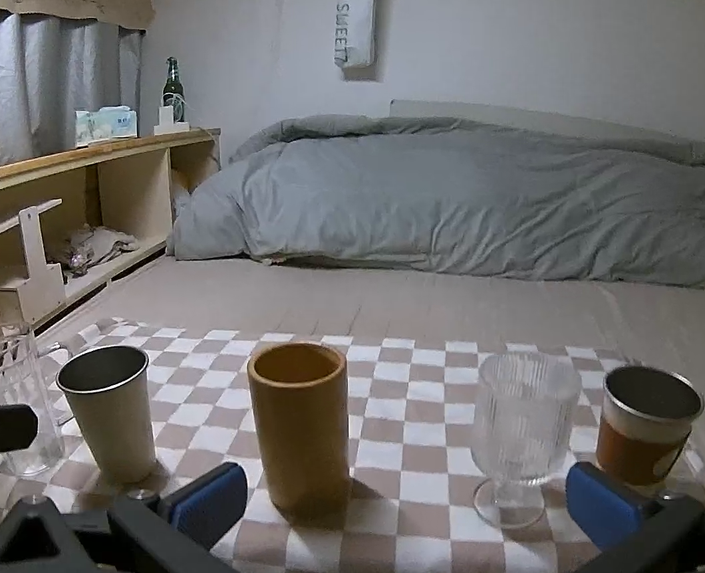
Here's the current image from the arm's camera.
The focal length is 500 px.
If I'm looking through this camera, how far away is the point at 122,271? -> 113.6 centimetres
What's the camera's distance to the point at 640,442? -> 29.7 centimetres
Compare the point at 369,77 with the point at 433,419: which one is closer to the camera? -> The point at 433,419
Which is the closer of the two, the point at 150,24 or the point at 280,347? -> The point at 280,347
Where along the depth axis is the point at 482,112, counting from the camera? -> 143.0 centimetres
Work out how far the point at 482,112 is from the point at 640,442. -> 132.3 centimetres
